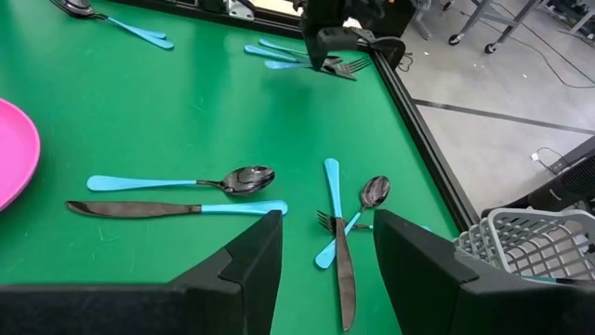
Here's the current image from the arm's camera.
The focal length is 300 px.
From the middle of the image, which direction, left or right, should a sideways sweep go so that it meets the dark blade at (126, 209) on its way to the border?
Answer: left
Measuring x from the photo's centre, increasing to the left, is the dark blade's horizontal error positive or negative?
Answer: positive
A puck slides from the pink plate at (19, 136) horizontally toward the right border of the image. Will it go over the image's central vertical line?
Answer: yes
